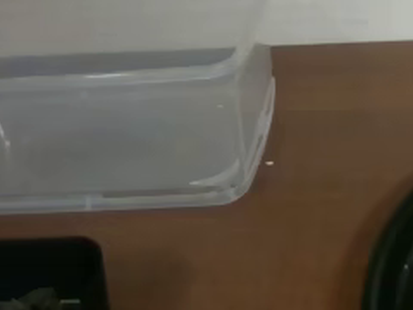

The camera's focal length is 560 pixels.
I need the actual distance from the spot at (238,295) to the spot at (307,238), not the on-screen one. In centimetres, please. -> 5.8 centimetres.
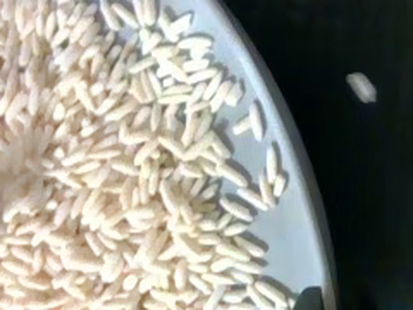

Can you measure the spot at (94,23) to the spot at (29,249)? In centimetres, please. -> 5.1 centimetres.
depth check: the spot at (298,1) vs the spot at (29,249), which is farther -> The spot at (29,249).
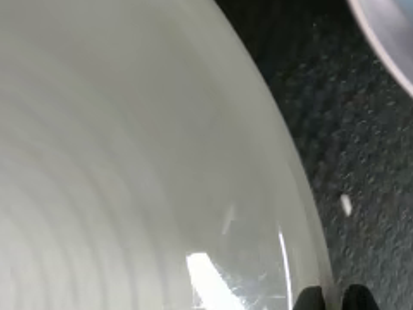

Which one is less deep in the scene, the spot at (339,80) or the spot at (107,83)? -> The spot at (107,83).
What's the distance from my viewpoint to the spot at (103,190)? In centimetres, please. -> 13.9 centimetres.
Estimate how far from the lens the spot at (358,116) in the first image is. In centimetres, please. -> 46.5 centimetres.
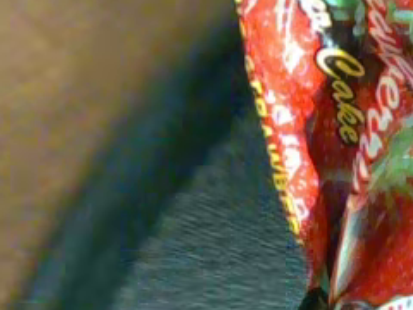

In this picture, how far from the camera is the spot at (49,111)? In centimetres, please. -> 15.4 centimetres.
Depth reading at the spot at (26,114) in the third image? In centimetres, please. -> 14.0 centimetres.
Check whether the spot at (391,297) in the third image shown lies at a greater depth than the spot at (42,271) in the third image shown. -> Yes.
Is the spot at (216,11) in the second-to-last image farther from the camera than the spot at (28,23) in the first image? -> No.
